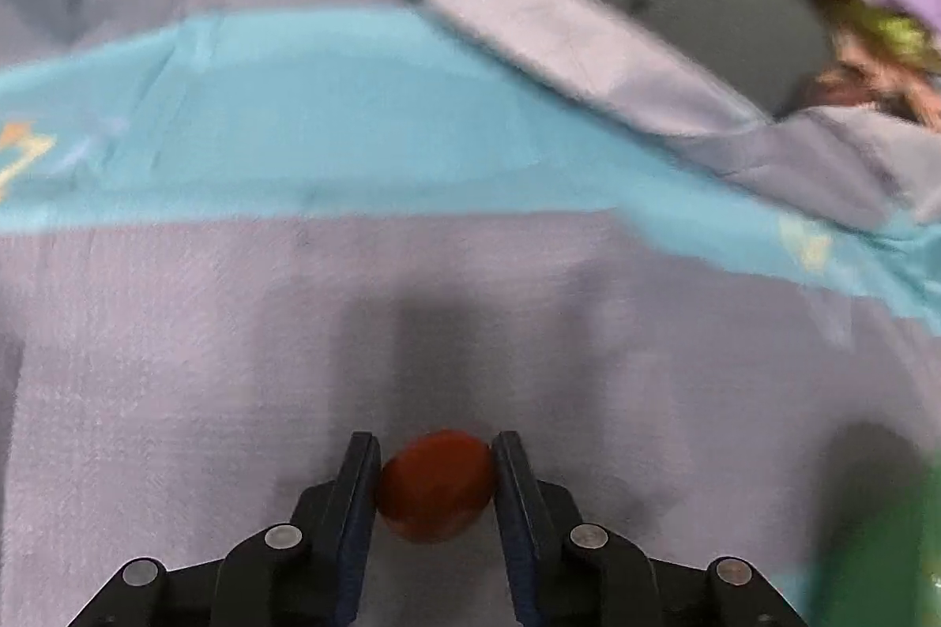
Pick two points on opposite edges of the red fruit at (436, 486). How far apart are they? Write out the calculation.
Real size: about 3.1 cm
Endpoints: (388, 526), (488, 446)
Size in pixels = sqrt((488 - 388)^2 + (526 - 446)^2) = 128 px
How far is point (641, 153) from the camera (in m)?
0.303
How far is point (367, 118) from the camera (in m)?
0.275
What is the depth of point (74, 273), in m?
0.159
